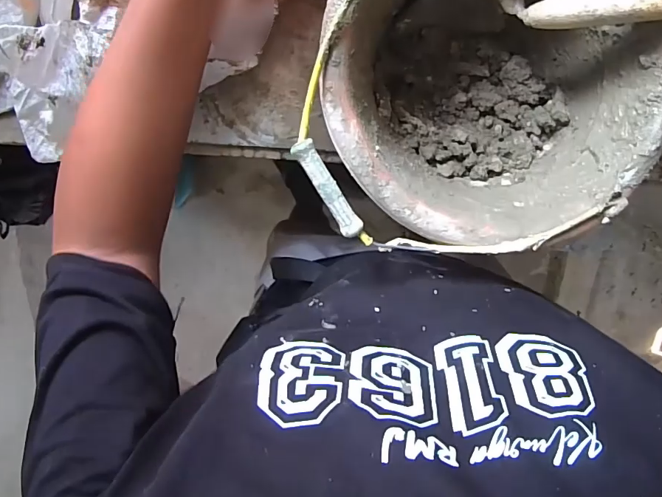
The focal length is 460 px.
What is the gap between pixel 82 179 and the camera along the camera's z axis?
0.266 m

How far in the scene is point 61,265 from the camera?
0.269 m

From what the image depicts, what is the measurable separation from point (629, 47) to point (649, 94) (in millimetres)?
50

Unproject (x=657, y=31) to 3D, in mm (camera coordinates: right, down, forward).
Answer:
(262, -175, 269)

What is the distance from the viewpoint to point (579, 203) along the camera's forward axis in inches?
12.81

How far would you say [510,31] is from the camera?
415 mm

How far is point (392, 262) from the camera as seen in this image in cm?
38.7

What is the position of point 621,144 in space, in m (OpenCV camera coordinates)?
(0.246, -0.085, 0.324)

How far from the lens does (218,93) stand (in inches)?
18.80

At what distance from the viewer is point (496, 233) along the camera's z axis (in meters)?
0.326

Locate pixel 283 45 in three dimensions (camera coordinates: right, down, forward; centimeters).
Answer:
(-5.8, -21.5, 45.8)

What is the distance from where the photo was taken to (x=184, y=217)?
1443mm

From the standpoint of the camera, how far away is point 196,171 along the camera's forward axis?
1.384m
